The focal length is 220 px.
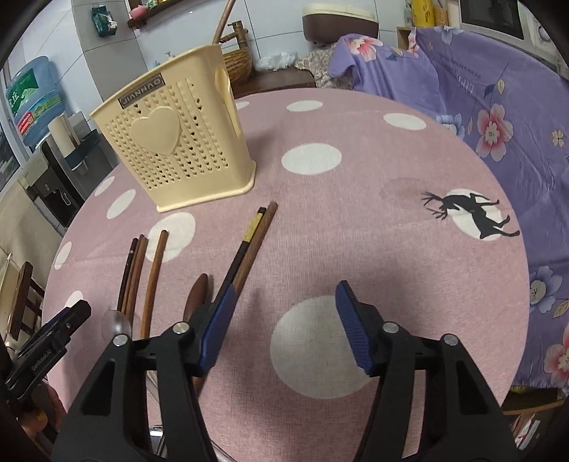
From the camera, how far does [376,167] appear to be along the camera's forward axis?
0.21 meters

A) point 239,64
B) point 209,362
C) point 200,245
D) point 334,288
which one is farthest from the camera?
point 239,64

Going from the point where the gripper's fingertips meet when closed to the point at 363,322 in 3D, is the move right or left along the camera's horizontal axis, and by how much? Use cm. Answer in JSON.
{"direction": "right", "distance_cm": 3.0}

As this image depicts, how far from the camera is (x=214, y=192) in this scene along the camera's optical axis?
229 millimetres

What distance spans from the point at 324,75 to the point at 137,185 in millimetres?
581

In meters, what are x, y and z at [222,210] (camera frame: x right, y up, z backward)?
(-0.064, 0.019, -0.218)

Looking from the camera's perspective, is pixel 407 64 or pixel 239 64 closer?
pixel 407 64

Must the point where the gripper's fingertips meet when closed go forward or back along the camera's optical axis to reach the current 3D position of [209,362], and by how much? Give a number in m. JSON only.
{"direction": "back", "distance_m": 0.063}

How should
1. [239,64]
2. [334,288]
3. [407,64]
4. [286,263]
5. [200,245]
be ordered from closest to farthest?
[334,288]
[286,263]
[200,245]
[407,64]
[239,64]

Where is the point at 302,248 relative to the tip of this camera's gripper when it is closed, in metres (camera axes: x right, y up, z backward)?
(0.012, 0.022, -0.040)

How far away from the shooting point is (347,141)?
258 millimetres

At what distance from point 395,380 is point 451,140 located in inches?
12.72

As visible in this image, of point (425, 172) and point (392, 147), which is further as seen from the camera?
point (392, 147)

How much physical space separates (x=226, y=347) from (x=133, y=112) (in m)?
0.21

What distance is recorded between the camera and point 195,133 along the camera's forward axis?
0.17m

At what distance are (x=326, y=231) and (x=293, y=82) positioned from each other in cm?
57.3

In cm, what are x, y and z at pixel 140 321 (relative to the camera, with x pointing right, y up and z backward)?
(-12.9, -8.2, -15.1)

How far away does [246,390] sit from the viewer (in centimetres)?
10.8

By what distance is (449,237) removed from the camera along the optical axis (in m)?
0.14

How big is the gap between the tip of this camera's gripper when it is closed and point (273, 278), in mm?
31

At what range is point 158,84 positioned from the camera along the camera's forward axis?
12.7 centimetres

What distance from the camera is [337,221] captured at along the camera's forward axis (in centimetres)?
18.0

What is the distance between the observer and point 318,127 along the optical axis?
0.30 m

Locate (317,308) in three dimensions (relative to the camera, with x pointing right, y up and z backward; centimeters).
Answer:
(2.1, -5.2, -13.6)

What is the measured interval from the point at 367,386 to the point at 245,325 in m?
0.09

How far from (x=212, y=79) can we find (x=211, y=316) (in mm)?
167

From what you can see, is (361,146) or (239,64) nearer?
(361,146)
